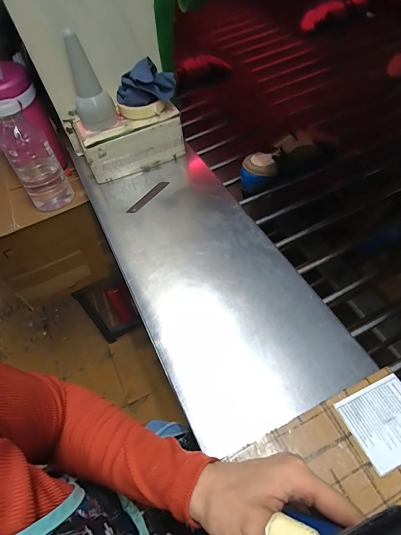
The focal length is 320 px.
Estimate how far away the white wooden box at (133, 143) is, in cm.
65.6
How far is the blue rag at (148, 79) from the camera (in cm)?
58.5
